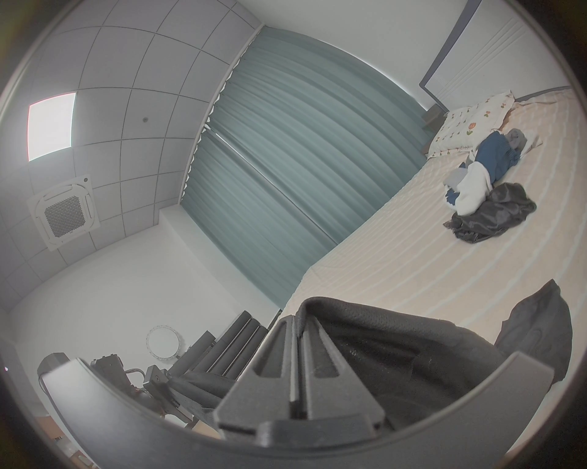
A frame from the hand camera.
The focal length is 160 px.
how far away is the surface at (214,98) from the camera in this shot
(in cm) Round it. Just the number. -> 165
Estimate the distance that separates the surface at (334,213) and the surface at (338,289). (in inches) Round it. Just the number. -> 44
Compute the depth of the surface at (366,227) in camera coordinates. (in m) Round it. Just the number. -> 1.18
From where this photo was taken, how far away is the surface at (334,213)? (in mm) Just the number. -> 1714
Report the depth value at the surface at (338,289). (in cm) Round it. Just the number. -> 76
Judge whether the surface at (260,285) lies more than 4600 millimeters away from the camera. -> no
